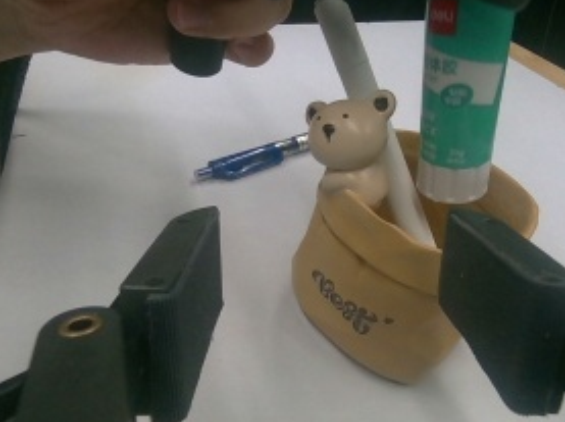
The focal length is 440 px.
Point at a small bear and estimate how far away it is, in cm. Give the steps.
Location: (347, 123)
Edges: (311, 148), (384, 148)
Size in the image = 384 - 311 = 73 px
Actual size ≈ 2.5 cm
Depth = focal length · actual size / size in the image = 440 · 2.5 / 73 = 15.1 cm
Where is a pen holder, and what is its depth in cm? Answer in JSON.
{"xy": [366, 272], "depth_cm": 15.7}
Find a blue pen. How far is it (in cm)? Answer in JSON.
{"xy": [253, 160], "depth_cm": 28.8}
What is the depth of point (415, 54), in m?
0.488
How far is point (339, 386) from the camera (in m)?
0.182
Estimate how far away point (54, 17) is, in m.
0.181
